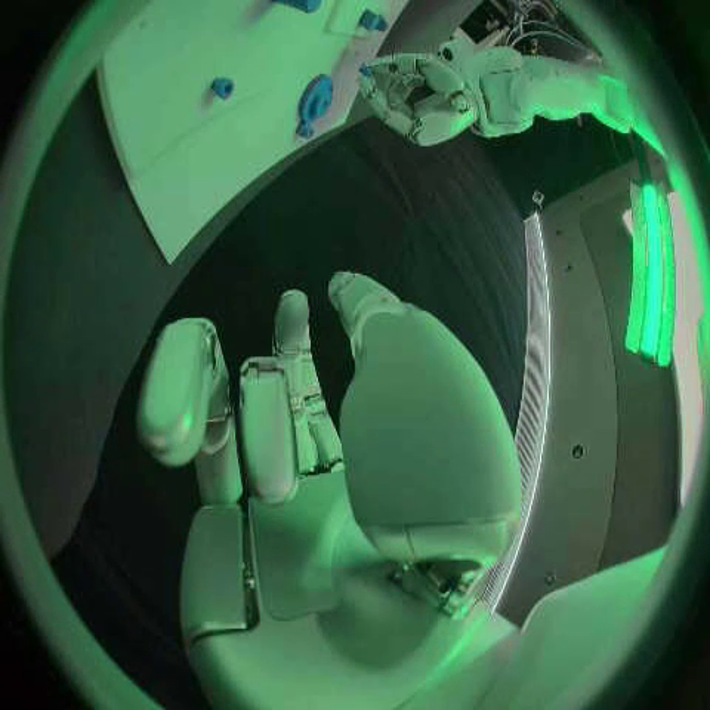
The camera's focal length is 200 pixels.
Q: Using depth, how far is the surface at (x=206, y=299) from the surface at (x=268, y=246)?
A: 11.5 cm
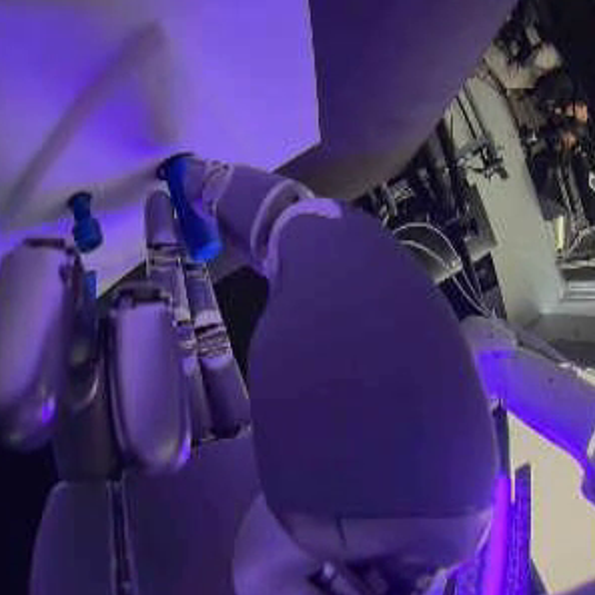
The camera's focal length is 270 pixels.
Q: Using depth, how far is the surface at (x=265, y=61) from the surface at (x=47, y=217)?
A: 11.6 cm
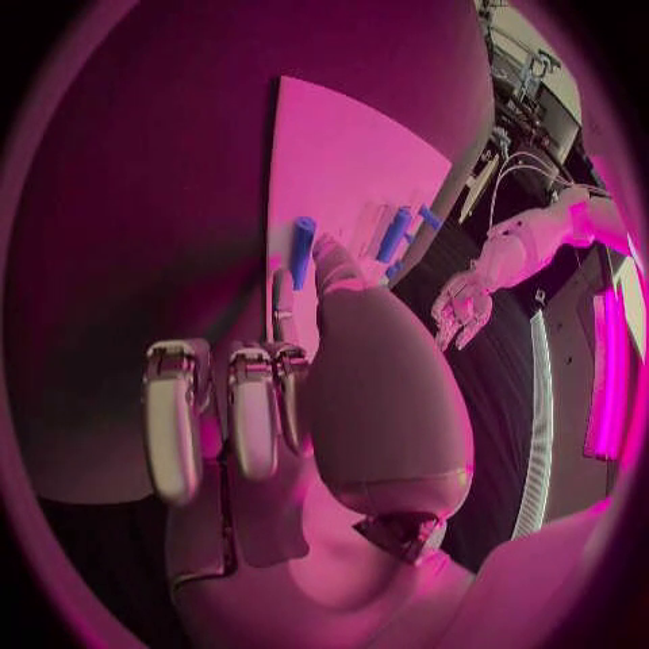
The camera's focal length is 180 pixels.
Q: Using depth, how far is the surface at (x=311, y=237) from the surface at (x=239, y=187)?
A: 6.0 cm
